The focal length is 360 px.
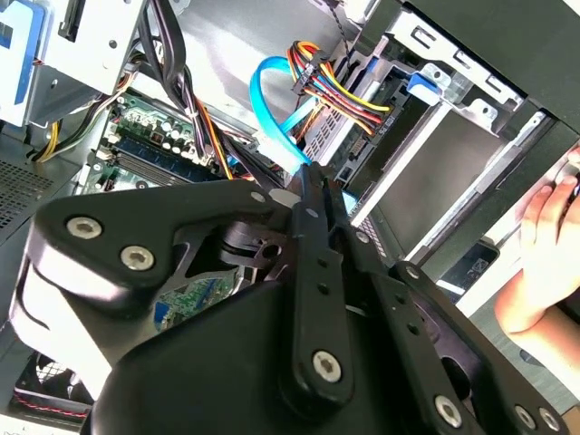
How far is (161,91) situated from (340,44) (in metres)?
0.162

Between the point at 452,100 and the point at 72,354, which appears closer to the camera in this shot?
the point at 72,354

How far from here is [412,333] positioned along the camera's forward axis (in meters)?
0.083

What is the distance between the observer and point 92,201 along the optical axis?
0.255 ft

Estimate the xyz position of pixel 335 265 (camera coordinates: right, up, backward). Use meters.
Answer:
(0.012, -0.013, -0.095)

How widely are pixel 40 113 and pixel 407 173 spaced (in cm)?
26.5

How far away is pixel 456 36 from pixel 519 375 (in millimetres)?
139

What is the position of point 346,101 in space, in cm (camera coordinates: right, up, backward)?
(3.0, 6.0, -18.7)

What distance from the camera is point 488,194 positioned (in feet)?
0.663

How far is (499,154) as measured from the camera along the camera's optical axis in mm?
197

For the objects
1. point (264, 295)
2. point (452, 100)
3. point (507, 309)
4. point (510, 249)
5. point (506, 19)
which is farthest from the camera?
point (507, 309)

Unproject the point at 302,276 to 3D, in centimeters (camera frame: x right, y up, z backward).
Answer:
(0.3, -1.4, -8.4)

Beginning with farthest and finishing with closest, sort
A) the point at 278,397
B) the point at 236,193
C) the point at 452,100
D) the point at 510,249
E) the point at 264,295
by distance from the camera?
the point at 510,249 > the point at 452,100 > the point at 236,193 > the point at 264,295 > the point at 278,397

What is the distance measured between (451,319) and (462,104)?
0.440 feet

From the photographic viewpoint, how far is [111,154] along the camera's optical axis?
12.68 inches

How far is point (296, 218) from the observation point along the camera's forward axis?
0.369 feet

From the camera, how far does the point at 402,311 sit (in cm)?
9.0

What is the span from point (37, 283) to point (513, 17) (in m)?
0.198

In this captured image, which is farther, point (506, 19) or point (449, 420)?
point (506, 19)

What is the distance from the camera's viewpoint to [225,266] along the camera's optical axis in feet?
0.357

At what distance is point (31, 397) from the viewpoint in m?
0.291

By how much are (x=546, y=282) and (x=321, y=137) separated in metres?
0.382

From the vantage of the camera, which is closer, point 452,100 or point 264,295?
point 264,295
